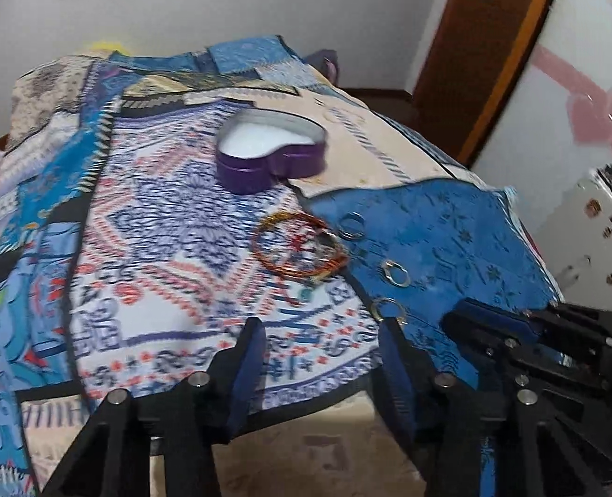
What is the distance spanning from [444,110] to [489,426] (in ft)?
7.085

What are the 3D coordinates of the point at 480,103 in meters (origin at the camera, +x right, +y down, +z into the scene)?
(1.101, -0.940, 1.421)

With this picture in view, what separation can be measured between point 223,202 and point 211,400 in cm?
16.8

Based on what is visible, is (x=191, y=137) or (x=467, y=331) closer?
(x=467, y=331)

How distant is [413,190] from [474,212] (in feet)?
0.186

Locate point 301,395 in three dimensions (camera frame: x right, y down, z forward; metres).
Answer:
(-0.003, 0.068, 0.122)

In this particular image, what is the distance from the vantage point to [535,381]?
0.087m

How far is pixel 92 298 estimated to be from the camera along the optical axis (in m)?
0.117

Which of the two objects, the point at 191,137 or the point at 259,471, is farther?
the point at 191,137

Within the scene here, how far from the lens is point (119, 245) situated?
162 mm

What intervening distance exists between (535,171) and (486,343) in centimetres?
112.9

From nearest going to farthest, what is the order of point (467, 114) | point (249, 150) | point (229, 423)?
point (229, 423), point (249, 150), point (467, 114)

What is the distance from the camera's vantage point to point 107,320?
112mm

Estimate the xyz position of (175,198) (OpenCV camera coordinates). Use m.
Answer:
(-0.104, -0.040, 0.211)

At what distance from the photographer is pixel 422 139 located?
0.348 meters

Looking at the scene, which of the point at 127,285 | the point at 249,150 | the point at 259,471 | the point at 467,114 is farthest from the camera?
the point at 467,114

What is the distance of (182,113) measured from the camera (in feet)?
0.918

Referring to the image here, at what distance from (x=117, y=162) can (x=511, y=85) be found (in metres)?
1.264

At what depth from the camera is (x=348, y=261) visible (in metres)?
0.189

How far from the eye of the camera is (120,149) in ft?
0.787

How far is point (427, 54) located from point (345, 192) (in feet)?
7.056

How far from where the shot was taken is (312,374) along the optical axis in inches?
5.21

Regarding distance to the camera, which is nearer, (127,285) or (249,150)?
(127,285)
